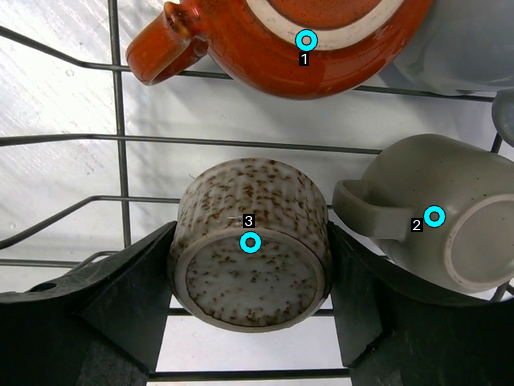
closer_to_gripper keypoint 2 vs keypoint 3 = keypoint 3
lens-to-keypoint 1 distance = 82 mm
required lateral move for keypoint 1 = right
